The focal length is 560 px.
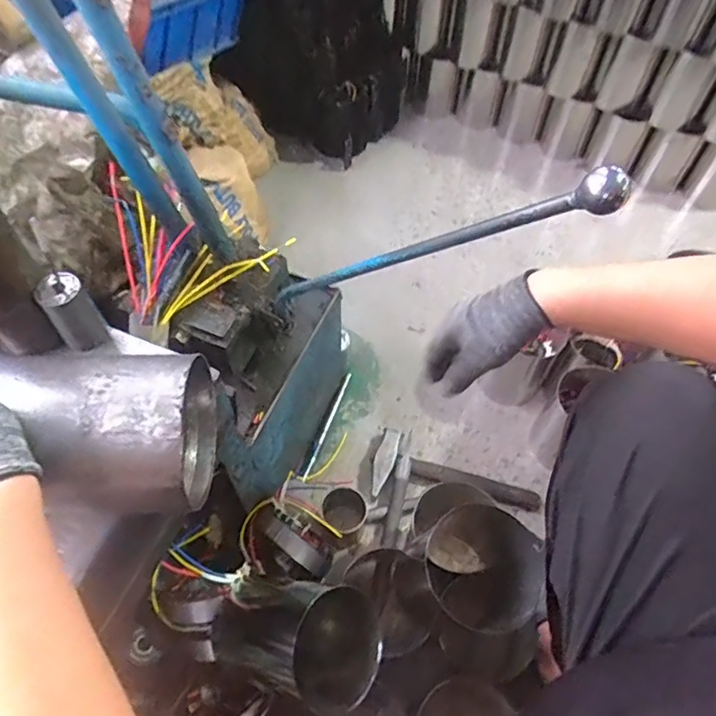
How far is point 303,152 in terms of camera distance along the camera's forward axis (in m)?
1.471

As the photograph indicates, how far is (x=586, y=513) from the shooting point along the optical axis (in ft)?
1.630

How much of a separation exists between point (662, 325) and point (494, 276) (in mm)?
685

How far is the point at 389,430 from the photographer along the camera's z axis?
3.158ft

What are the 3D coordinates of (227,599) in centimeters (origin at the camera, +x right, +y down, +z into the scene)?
(-15.6, 28.9, 67.5)

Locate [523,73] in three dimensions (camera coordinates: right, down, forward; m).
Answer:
(0.390, -0.673, 1.331)

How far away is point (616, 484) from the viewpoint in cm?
49.0

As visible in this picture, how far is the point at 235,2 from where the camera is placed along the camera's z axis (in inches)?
44.25

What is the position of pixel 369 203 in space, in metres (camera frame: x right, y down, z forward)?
(0.027, -0.362, 1.325)

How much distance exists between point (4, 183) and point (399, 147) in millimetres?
985

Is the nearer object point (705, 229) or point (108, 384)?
point (108, 384)

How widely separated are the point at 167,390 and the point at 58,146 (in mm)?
443

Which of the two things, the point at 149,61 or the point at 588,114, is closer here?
the point at 149,61

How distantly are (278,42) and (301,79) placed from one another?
86mm

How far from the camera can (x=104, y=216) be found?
28.26 inches

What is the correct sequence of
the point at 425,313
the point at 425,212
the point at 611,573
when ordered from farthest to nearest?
the point at 425,212 > the point at 425,313 > the point at 611,573

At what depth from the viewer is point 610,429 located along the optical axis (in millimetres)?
488

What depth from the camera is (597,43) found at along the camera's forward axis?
123.6 cm

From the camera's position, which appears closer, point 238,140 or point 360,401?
point 360,401

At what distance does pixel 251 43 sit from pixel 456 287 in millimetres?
746

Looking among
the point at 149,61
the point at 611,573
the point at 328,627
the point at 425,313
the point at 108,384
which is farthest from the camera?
the point at 425,313

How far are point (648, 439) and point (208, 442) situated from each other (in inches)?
14.79

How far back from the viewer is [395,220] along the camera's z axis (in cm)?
129.6
